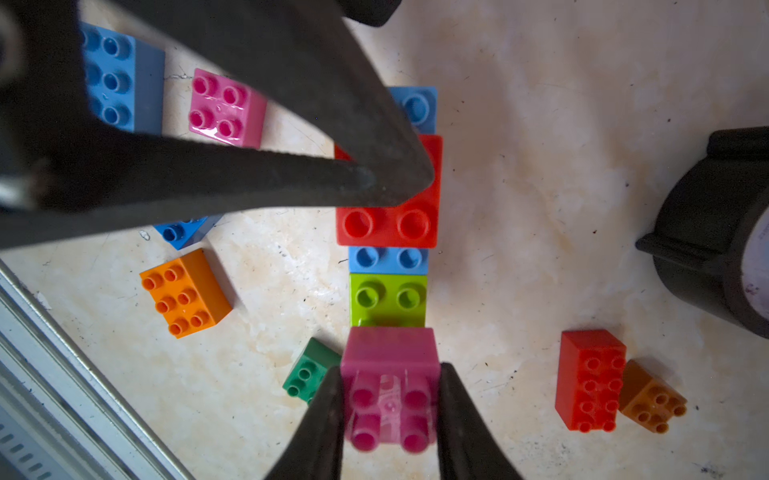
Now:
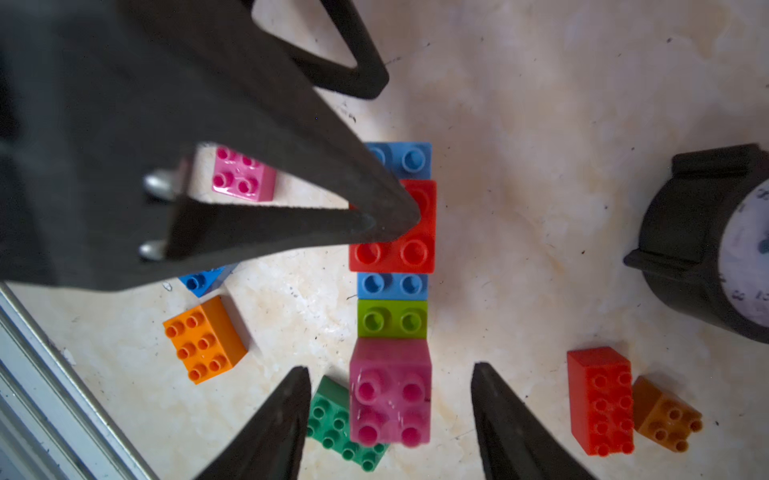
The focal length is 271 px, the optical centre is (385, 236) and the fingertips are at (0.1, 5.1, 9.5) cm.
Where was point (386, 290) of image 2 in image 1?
[380, 264]
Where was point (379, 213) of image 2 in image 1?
[380, 166]
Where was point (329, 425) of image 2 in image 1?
[315, 387]
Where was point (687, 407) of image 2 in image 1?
[674, 393]
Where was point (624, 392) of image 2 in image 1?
[615, 375]
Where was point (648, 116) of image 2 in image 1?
[693, 84]
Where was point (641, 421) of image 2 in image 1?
[626, 403]
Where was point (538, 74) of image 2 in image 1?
[575, 22]
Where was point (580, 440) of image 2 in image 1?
[563, 416]
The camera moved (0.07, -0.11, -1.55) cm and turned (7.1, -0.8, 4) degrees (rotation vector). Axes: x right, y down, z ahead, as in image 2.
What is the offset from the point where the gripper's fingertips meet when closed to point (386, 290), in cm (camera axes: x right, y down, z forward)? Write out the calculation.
In image 1: (380, 264)
Lens distortion: small
Without the rotation = (380, 264) rotated by (-7.1, 0.8, -4) degrees = (387, 299)
Parallax in y = 299 - 290 = 9 px, too small to triangulate
Depth ~ 11.4 cm
Right of the camera ~ 0.0 cm
Down from the camera ~ 2.1 cm
Offset = (right, down, depth) - fingertips = (0.0, 2.1, 11.4) - (0.1, 5.1, 9.5) = (-0.1, -3.0, 1.9) cm
Is that point where the fingertips would close? no
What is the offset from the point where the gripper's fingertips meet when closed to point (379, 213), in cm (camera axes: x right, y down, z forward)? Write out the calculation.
In image 1: (380, 166)
Lens distortion: small, but non-square pixels can throw off triangulation
Depth ~ 7.8 cm
Right of the camera = (x - centre x) * depth / focal length = (379 - 385) * 7.8 / 271 = -0.2 cm
Down from the camera = (y - centre y) * depth / focal length = (213 - 236) * 7.8 / 271 = -0.7 cm
Offset = (right, down, depth) - fingertips = (-0.2, -0.7, 7.8) - (0.1, 5.1, 9.5) = (-0.3, -5.8, -1.7) cm
Is that point where the fingertips would close? no
